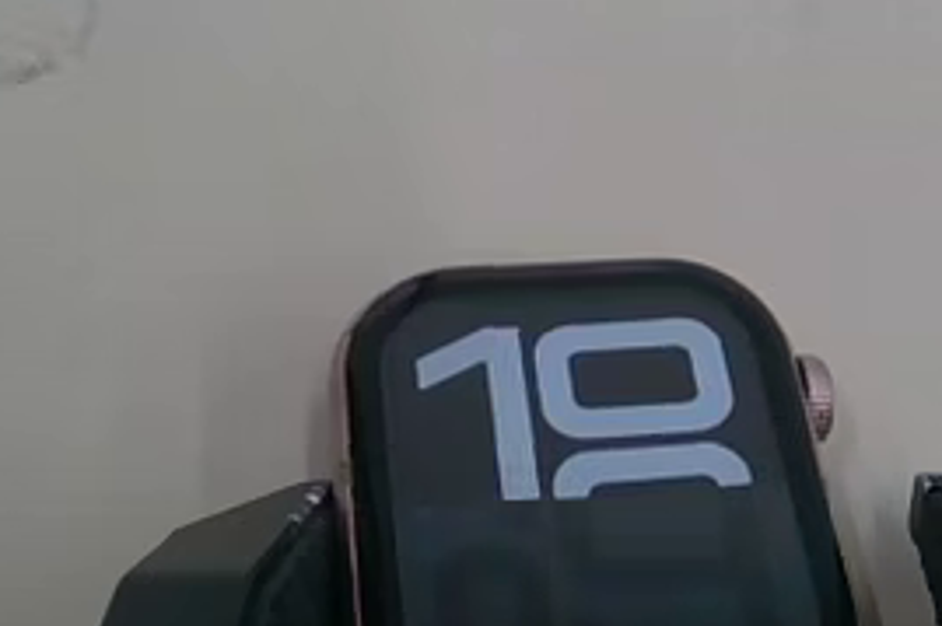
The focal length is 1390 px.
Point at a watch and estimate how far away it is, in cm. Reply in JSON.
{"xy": [583, 501], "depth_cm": 9.8}
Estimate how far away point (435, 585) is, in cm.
9.5
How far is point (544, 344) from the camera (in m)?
0.105
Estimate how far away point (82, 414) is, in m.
0.109
